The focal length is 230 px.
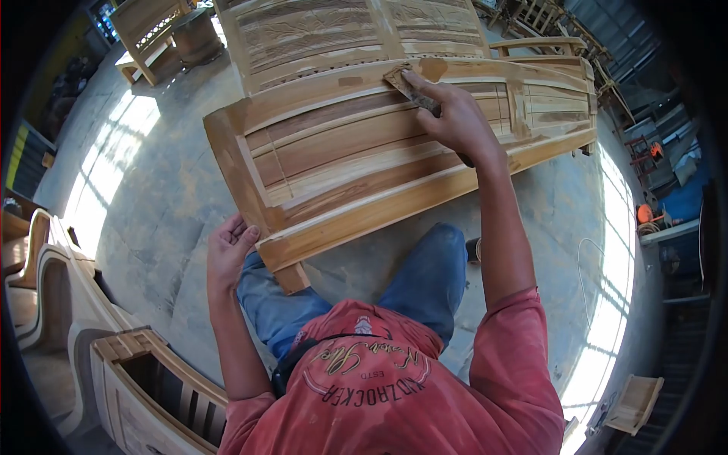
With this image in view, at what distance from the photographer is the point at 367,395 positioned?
243 mm

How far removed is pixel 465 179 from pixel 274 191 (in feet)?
1.044

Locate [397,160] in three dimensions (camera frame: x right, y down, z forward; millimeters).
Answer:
(55, -121, 345)

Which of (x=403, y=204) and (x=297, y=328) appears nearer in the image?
(x=403, y=204)

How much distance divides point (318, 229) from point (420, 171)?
0.635ft

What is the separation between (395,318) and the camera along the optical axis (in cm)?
51.0

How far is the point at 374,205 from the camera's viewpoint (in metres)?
0.358

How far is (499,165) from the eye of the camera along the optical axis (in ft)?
0.788

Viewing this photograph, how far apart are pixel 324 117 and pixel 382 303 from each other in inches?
17.21

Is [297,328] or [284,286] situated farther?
[297,328]

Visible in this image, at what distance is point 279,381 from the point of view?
42.1cm

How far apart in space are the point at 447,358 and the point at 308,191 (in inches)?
34.84

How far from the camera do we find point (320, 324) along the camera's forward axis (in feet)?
1.672

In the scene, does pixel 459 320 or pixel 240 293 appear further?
pixel 459 320

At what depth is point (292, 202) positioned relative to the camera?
32.3cm

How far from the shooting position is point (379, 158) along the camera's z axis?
338 mm

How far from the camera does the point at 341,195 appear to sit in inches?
13.43

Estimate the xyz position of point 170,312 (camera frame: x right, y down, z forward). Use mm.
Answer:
(-860, 334, 753)

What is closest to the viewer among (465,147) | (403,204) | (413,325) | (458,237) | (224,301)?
(465,147)

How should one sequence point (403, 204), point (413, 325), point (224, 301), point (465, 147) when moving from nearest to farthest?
point (465, 147), point (224, 301), point (403, 204), point (413, 325)

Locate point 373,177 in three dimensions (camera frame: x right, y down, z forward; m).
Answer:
(0.018, -0.093, 0.346)

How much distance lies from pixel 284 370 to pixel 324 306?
201mm

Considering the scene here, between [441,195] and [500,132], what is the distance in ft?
0.694
